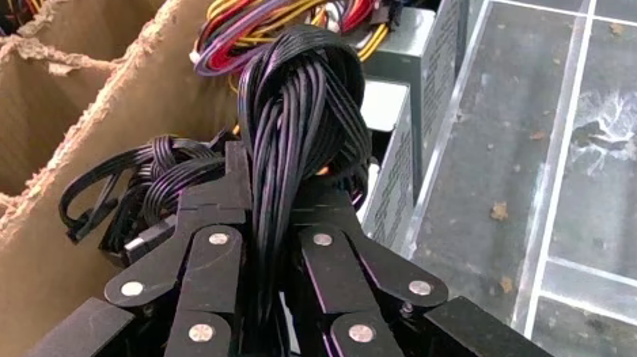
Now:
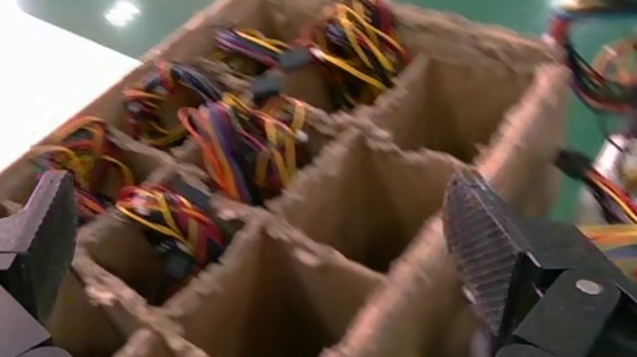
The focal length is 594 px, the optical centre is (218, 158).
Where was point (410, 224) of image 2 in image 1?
hidden
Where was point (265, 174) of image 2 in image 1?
[15, 5]
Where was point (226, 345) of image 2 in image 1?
[9, 176]
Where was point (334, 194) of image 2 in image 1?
[93, 16]
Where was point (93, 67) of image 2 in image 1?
out of view
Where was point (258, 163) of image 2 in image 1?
out of view
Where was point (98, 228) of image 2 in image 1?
out of view
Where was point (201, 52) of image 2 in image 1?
out of view
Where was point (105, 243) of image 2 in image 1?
out of view
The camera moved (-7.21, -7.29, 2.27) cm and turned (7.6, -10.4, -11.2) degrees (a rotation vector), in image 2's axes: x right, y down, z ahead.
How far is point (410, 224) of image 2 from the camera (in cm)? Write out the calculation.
Match in image 1: hidden, so can't triangulate
Estimated depth ≈ 41.1 cm
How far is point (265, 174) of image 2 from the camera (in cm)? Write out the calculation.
Match in image 1: (15, 5)
Lens distortion: small
Without the rotation = (15, 5) rotated by (-7.6, 10.4, 11.2) degrees = (156, 67)
Parallax in x = 156 − 265 = -109 px
Pixels from centre = 156 − 218 = -62 px
Depth = (focal length × move right − pixels from centre × move ahead) ÷ parallax = (594 × (-7.21) − (-62) × 2.27) ÷ (-109) = (-4282.74 − (-140.74)) ÷ (-109) = -4142 ÷ (-109) = 38.0 cm
